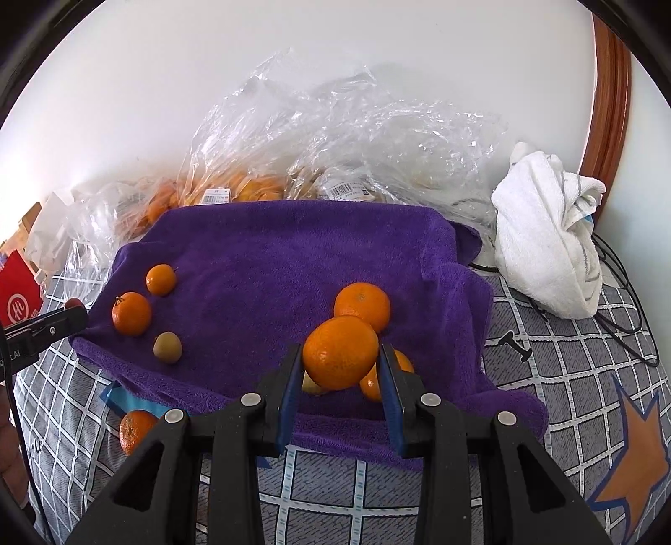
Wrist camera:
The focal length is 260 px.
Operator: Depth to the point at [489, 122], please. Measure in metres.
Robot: 0.241 m, roughly.
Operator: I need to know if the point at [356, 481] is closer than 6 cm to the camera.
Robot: no
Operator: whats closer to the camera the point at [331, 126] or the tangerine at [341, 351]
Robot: The tangerine at [341, 351] is nearer the lens.
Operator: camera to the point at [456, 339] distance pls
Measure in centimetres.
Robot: Looks like 14.6 cm.
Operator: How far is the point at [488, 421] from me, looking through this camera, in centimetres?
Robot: Close to 6.7 cm.
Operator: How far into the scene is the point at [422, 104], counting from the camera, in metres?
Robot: Roughly 0.238 m from the viewpoint.
